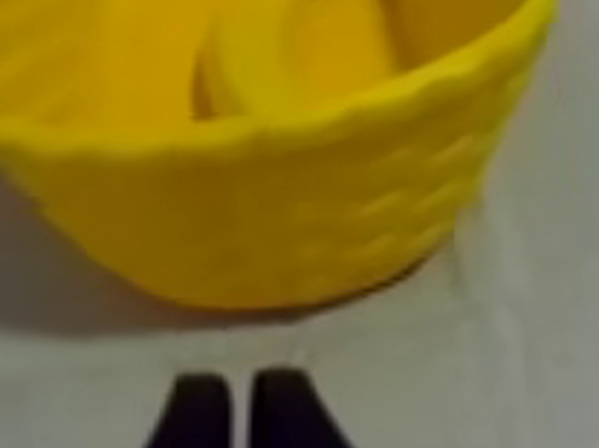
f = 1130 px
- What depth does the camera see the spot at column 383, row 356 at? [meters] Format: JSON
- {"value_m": 0.39}
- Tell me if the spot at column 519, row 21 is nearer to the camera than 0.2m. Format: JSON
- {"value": false}
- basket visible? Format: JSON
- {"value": true}
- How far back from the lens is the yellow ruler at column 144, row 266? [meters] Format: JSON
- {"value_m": null}
